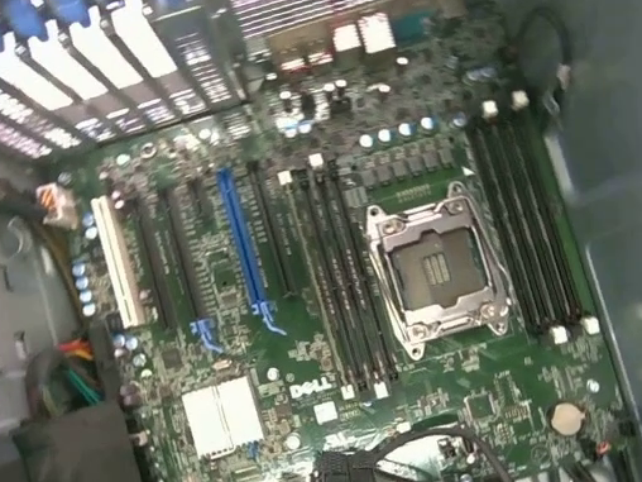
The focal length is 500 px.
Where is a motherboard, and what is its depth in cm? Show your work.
Location: (331, 263)
Opposite edges: (111, 348), (562, 213)
Span in pixels = √((562 − 111)² + (348 − 213)²) = 471 px
Actual span ≈ 30.6 cm
Distance from the camera = focal length × actual span / span in pixels = 500 × 30.6 / 471 = 32.5 cm
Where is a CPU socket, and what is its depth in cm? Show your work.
Location: (441, 276)
Opposite edges: (420, 206), (458, 332)
Span in pixels = √((458 − 420)² + (332 − 206)²) = 132 px
Actual span ≈ 8.4 cm
Distance from the camera = focal length × actual span / span in pixels = 500 × 8.4 / 132 = 31.8 cm
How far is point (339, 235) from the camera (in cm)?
32.5
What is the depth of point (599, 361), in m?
0.32
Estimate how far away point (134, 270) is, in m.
0.33
